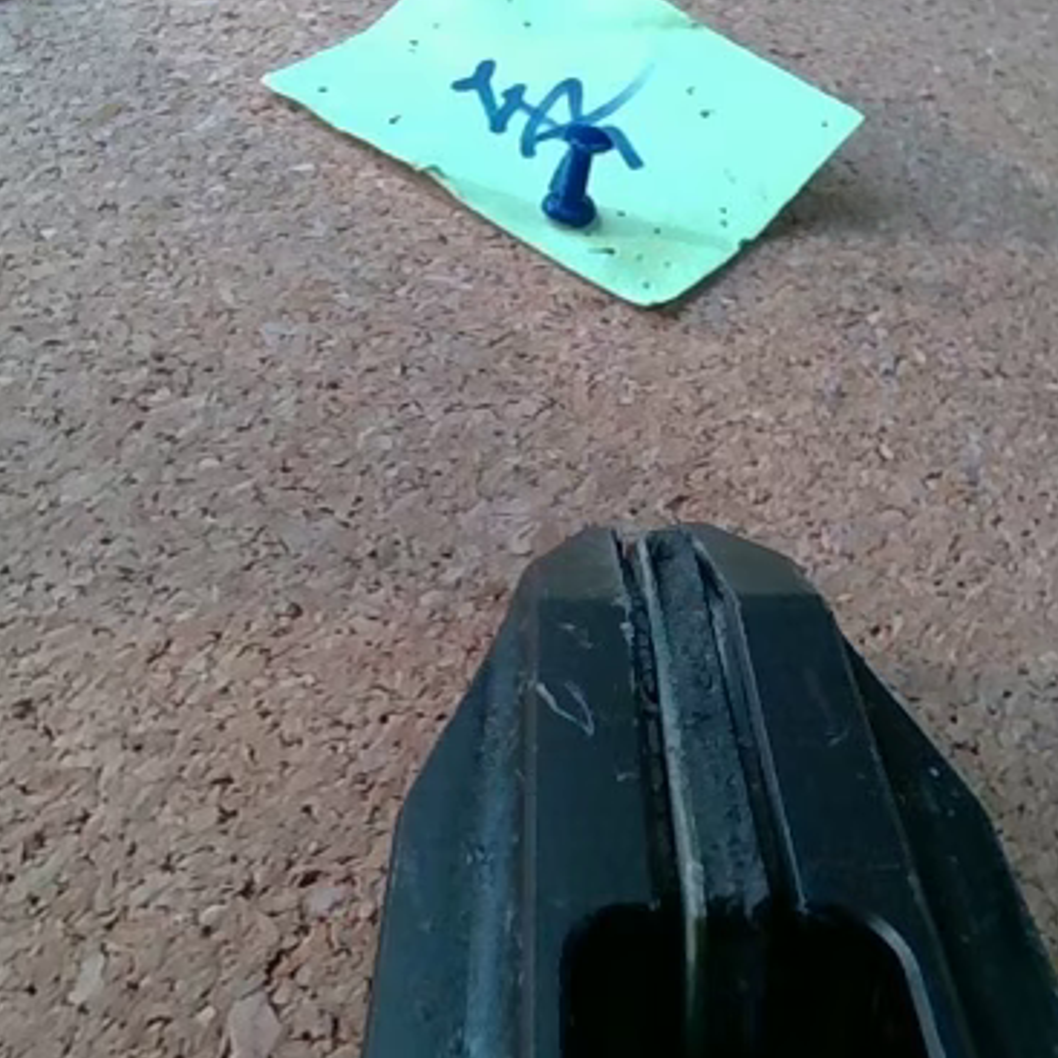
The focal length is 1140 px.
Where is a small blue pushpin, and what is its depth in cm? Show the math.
Position in the image: (563, 200)
Edge pixels: (565, 226), (589, 125)
Size in pixels = √((589 - 565)² + (226 - 125)²) = 104 px
True size ≈ 1.4 cm
Depth = focal length · true size / size in pixels = 1140 · 1.4 / 104 = 15.3 cm
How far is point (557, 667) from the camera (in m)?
0.075
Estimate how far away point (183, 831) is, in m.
0.092
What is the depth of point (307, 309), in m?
0.136
